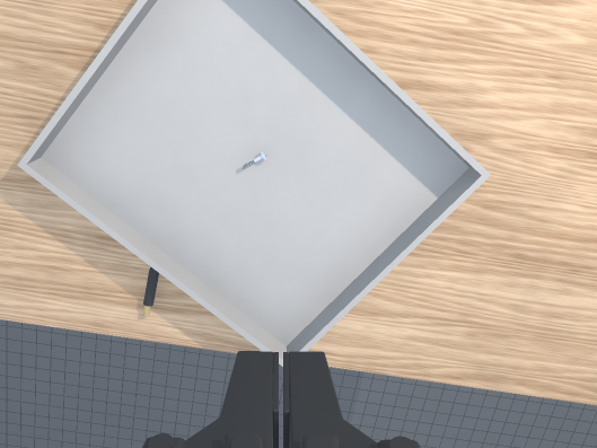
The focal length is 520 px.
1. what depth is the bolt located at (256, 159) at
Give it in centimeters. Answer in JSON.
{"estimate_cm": 40}
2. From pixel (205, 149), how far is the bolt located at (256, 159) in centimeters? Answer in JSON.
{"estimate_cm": 4}
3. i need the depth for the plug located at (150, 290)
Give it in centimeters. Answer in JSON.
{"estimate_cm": 43}
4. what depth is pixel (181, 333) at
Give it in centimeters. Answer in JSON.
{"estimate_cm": 45}
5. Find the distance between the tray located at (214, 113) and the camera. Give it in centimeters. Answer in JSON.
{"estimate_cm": 39}
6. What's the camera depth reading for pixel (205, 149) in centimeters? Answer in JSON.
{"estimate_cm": 40}
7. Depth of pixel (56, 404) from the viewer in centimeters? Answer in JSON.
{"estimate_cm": 124}
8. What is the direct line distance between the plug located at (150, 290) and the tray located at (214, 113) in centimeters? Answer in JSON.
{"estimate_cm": 16}
